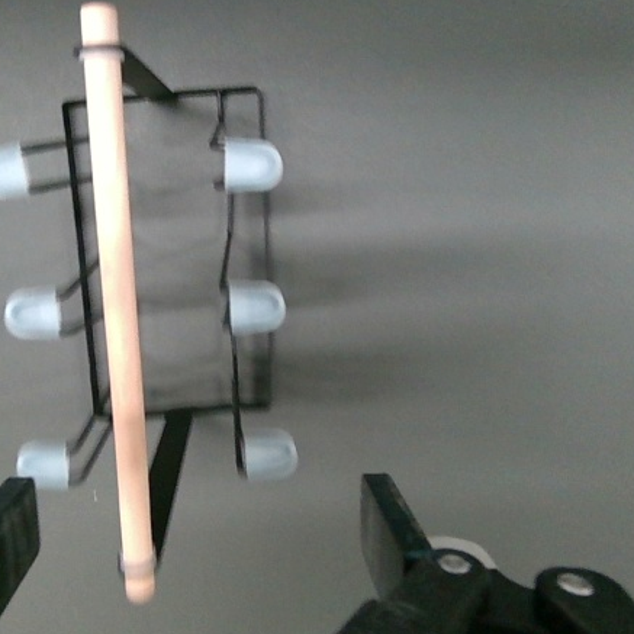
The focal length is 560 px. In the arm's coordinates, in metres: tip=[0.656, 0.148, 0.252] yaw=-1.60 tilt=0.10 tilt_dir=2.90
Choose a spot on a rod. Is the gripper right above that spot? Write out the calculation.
Rod: at (116, 296)
Spot straight below the gripper: (230, 321)
Gap right in the image ≈ -0.038 m
Gap up in the image ≈ 0.052 m
Image right, in the arm's axes = (cos(yaw), sin(yaw)) = (cos(-1.60), sin(-1.60)) = (-0.029, -1.000)
Image up, in the arm's axes = (-sin(yaw), cos(yaw)) = (1.000, -0.029)
Move = gap right × image right + gap up × image up = -0.038 × (-0.029, -1.000) + 0.052 × (1.000, -0.029) = (0.053, 0.036) m
Goal = tip + move = (0.656, 0.148) + (0.053, 0.036) = (0.709, 0.184) m
Distance to move = √(0.053² + 0.036²) = 0.064 m
Lined up (within 0.02 m)? 0.064 ≥ 0.02, so no
